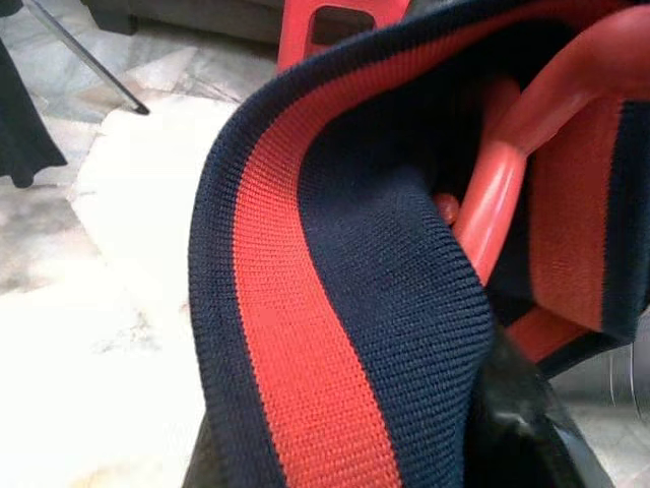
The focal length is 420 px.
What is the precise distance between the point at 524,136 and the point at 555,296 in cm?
3.7

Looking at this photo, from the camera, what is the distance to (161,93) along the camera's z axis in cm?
121.4

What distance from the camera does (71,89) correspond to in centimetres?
118.6

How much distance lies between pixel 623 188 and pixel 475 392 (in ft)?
0.153

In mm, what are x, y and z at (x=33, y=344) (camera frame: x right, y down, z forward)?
(-545, 185, 753)

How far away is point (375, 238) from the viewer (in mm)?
79

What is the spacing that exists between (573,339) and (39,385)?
86.3 cm

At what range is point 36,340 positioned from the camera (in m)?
0.757

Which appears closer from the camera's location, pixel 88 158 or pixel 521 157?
pixel 521 157

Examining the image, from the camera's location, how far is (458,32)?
67mm

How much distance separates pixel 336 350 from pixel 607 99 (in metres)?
0.059

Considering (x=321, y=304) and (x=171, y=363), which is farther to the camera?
(x=171, y=363)

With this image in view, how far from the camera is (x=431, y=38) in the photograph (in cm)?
6.7

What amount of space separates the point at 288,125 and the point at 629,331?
8.2cm

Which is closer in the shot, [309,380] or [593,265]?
[309,380]

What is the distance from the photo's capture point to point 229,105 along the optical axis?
1.208 meters

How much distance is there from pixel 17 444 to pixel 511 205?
0.855m

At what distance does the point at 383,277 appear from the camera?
0.072 meters

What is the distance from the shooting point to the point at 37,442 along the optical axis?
2.174 ft

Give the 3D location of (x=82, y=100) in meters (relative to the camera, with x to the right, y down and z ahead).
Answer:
(-0.701, -0.403, 1.162)

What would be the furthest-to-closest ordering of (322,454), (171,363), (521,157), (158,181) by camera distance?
(158,181), (171,363), (521,157), (322,454)

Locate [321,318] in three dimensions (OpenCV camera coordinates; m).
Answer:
(-0.001, 0.012, 0.067)

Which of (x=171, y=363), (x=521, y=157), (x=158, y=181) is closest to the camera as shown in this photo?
(x=521, y=157)
